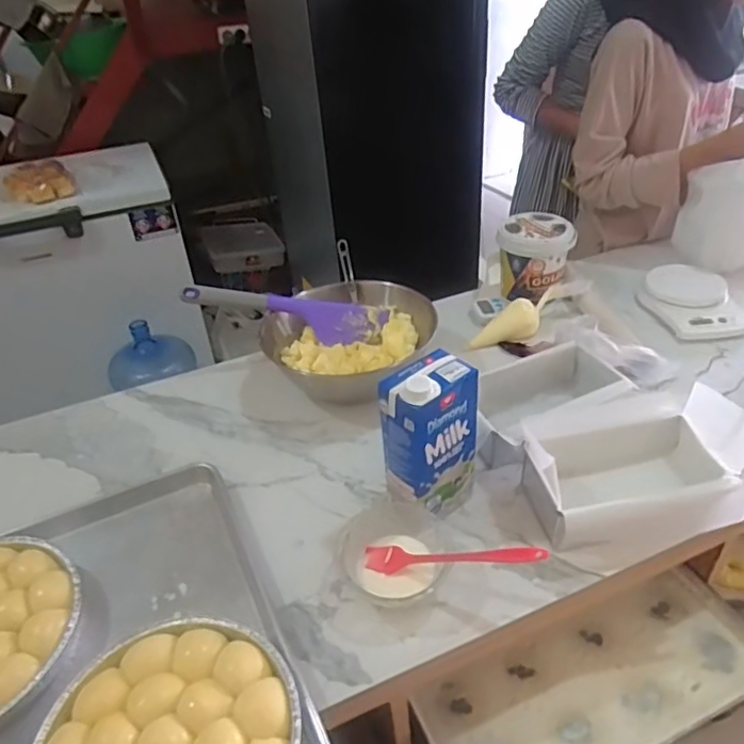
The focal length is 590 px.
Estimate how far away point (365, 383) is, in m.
0.877
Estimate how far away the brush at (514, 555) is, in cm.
61.6
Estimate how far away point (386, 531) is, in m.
0.625
